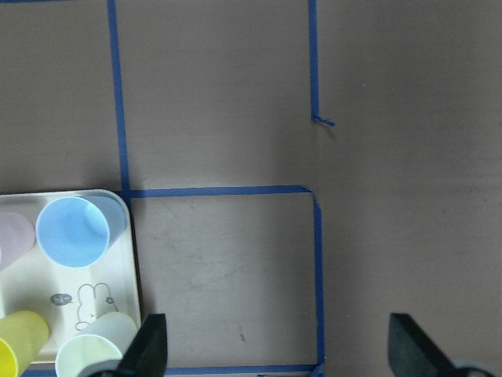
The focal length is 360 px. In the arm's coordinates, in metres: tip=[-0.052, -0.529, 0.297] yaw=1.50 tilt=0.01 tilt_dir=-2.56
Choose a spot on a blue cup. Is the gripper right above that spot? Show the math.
Blue cup: pixel (75, 231)
Where the gripper would land: (264, 213)
Offset right in the picture ≈ -0.229 m
Offset up in the picture ≈ -0.015 m
Picture right, in the arm's axes = (cos(yaw), sin(yaw)) = (cos(1.50), sin(1.50)) = (0.071, 0.997)
Picture up, in the arm's axes = (-sin(yaw), cos(yaw)) = (-0.997, 0.071)
Move = offset right × picture right + offset up × picture up = -0.229 × (0.071, 0.997) + (-0.015) × (-0.997, 0.071) = (-0.001, -0.229) m
Goal = tip + move = (-0.052, -0.529) + (-0.001, -0.229) = (-0.053, -0.758) m
Distance to move = √((-0.001)² + (-0.229)²) = 0.229 m
Lined up (within 0.02 m)? 0.229 ≥ 0.02, so no
